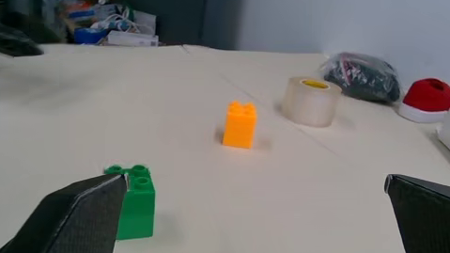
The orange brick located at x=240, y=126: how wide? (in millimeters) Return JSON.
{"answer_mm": 29}
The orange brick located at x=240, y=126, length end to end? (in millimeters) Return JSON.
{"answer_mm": 46}
